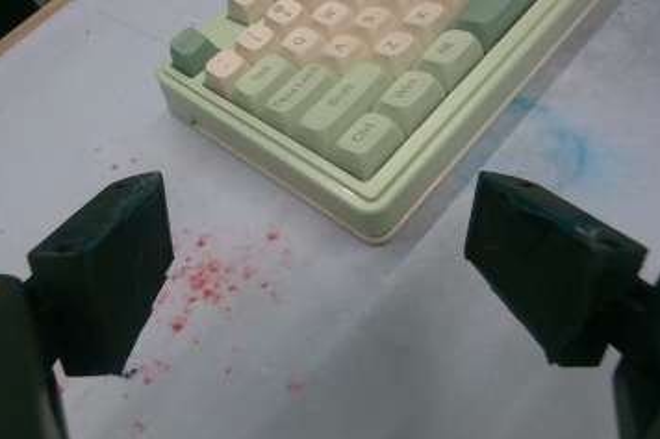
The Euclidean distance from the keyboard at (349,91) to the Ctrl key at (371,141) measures 3 cm.
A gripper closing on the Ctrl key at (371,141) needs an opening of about 2 cm.
